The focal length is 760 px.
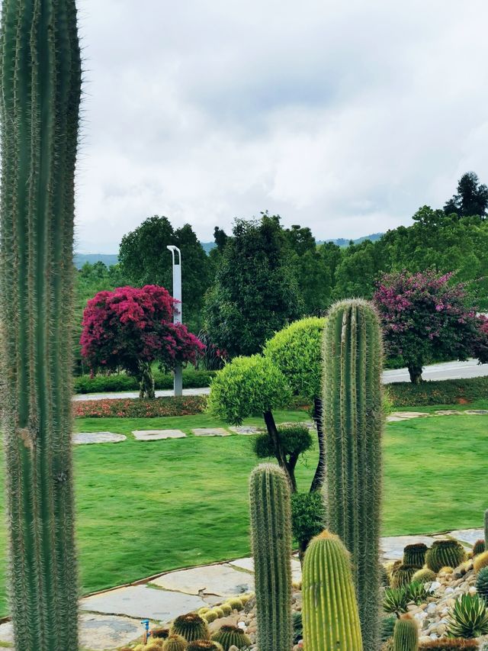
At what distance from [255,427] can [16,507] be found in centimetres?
1310

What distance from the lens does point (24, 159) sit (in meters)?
3.51

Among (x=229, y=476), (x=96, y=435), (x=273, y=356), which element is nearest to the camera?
(x=273, y=356)

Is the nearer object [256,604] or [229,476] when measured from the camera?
[256,604]

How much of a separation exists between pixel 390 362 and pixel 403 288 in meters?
7.10

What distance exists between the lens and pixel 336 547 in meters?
3.88

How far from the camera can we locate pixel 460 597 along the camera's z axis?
602cm

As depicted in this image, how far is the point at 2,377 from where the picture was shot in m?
3.55

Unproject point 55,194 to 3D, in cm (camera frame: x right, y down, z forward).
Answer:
(-89, -62, 356)

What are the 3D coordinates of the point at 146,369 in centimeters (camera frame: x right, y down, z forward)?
(-261, 119, 2030)

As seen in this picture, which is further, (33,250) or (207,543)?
(207,543)

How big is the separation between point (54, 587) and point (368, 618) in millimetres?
2144

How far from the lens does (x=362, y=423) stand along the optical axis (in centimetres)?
474

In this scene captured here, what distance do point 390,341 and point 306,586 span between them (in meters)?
17.6

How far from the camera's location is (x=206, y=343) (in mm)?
29453

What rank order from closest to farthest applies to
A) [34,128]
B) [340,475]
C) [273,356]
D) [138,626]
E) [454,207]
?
1. [34,128]
2. [340,475]
3. [138,626]
4. [273,356]
5. [454,207]

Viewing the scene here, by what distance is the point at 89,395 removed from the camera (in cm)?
2512

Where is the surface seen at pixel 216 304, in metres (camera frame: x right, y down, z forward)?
(-0.79, -0.60, 21.97)

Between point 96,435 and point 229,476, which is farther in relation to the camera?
point 96,435

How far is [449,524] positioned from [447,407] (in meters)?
10.7

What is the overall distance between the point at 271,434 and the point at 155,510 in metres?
2.63

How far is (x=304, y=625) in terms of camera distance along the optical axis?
388 cm

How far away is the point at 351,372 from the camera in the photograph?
4793mm
